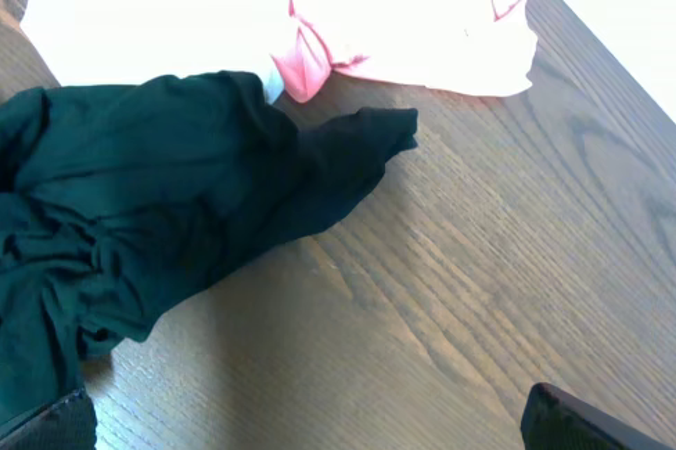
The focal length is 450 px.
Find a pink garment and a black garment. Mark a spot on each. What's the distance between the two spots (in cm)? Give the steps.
Pink garment: at (455, 46), depth: about 33.5 cm
Black garment: at (85, 200), depth: about 19.8 cm
Offset across the image: about 24.8 cm
Depth offset = 33.5 - 19.8 = 13.7 cm
Distance = sqrt(offset across the image^2 + depth offset^2) = sqrt(24.8^2 + 13.7^2) = 28.3 cm
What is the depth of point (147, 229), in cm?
20.9
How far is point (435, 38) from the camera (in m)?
0.332
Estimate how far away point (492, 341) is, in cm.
32.8
